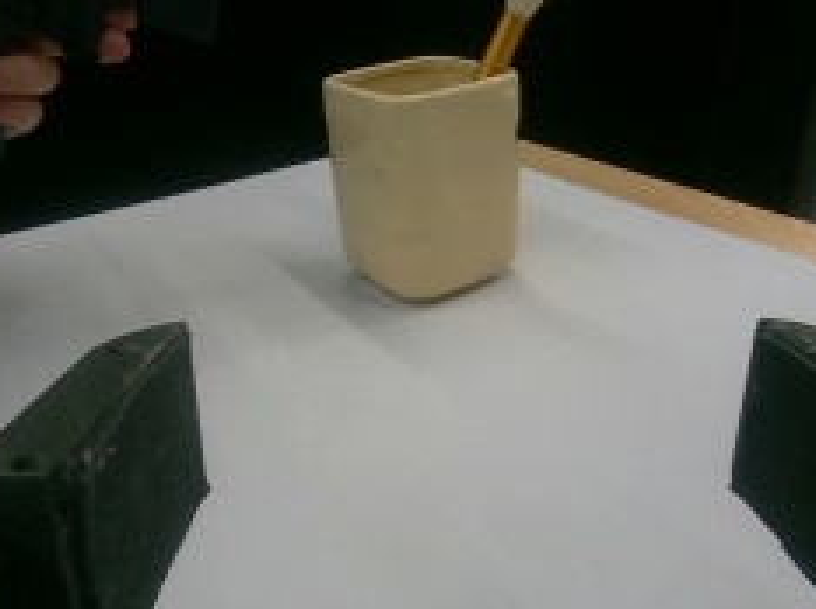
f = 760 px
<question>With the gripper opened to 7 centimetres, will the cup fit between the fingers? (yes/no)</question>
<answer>No.</answer>
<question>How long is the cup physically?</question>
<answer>Roughly 13.9 centimetres.</answer>
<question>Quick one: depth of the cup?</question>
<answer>Close to 35.9 centimetres.</answer>
